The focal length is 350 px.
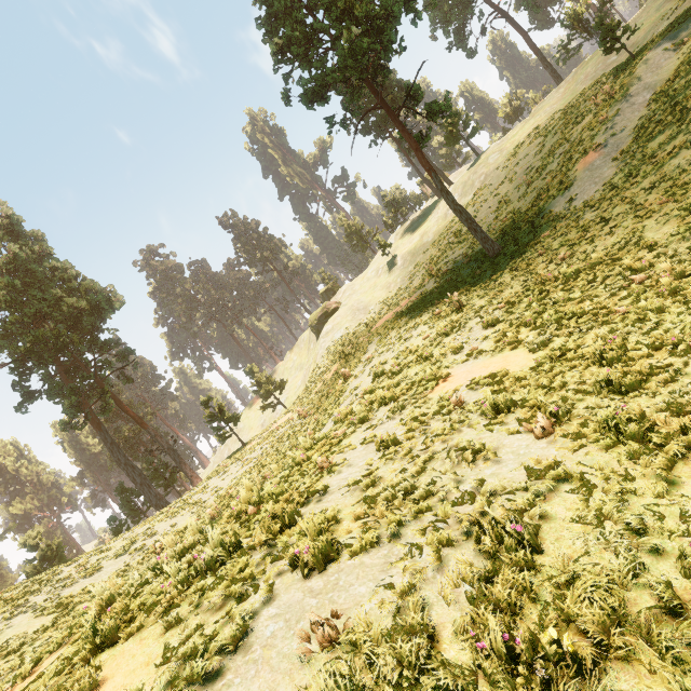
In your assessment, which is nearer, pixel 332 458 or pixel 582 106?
pixel 332 458

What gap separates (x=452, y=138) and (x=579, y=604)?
5235 cm

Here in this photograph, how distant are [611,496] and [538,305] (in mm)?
9073

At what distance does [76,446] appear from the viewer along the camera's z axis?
69.8 meters

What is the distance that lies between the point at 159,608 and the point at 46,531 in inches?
3340

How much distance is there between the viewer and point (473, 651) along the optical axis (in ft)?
8.54

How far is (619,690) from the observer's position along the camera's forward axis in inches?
86.2

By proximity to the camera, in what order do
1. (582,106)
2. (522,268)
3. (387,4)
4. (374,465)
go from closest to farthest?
(374,465) → (522,268) → (387,4) → (582,106)

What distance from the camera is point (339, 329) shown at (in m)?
40.6

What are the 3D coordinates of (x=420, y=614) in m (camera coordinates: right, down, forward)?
(0.65, 2.33, 2.99)

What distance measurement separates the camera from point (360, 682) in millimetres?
2650

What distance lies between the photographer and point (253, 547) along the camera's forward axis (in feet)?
16.6

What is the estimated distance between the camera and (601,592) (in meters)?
2.75

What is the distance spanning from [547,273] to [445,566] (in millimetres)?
12164

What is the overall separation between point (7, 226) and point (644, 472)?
50.0 meters

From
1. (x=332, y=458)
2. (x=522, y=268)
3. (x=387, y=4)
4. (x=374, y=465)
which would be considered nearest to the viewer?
(x=374, y=465)

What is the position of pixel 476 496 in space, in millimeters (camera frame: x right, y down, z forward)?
(1732, 1989, 4562)

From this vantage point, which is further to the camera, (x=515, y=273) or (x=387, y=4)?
(x=387, y=4)

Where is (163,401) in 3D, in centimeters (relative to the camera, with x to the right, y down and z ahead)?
(-4094, 1251, 7775)

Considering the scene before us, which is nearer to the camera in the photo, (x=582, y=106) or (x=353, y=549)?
(x=353, y=549)

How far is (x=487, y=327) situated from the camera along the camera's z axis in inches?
474

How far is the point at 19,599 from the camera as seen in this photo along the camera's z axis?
13578 millimetres

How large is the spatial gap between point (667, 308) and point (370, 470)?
731 cm
